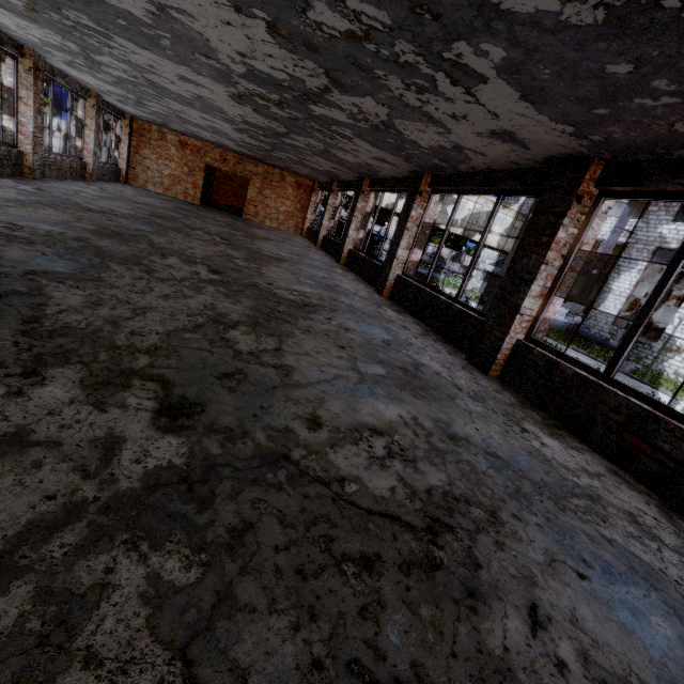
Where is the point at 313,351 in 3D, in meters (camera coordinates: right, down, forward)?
(-0.34, 0.11, 4.16)

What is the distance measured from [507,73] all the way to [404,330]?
13.3 ft

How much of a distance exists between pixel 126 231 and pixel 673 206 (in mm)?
28017

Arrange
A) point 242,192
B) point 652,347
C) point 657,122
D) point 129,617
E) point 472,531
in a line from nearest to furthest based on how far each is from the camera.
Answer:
point 129,617, point 472,531, point 657,122, point 652,347, point 242,192

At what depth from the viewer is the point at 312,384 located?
335cm

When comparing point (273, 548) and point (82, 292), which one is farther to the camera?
point (82, 292)

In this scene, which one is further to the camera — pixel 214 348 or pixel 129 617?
pixel 214 348

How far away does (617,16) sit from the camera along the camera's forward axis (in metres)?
2.17

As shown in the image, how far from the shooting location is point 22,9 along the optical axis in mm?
5859

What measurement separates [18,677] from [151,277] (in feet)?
15.3

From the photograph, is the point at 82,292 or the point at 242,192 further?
the point at 242,192

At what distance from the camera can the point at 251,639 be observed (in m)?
1.29

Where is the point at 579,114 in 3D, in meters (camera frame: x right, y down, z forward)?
(2.41, -2.30, 3.47)

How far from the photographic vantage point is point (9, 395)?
80.4 inches

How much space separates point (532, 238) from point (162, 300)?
16.9 feet

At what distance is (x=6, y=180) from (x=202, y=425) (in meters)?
10.8

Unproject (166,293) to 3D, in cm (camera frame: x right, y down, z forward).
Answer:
(-230, -64, 448)

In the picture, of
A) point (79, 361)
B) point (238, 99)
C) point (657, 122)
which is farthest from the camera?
point (238, 99)

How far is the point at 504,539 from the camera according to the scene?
2180 mm

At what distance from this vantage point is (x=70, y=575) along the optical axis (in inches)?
51.3

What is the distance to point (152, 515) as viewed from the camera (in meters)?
1.62

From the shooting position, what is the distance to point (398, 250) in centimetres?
891

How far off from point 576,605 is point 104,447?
275 cm
